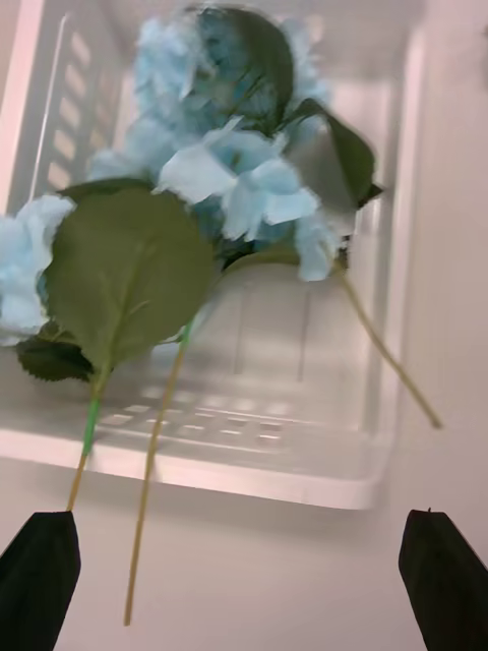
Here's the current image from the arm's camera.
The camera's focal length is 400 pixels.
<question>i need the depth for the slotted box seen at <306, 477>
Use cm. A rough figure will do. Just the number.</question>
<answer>20</answer>
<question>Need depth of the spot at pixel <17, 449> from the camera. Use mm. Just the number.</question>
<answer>217</answer>
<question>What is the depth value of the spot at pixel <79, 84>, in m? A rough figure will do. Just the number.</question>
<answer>0.30</answer>
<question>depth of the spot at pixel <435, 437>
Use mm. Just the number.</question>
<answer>310</answer>
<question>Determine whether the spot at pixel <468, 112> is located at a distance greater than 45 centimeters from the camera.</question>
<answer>nope</answer>
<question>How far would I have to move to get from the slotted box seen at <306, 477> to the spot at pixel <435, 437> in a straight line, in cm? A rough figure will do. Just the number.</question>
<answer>16</answer>
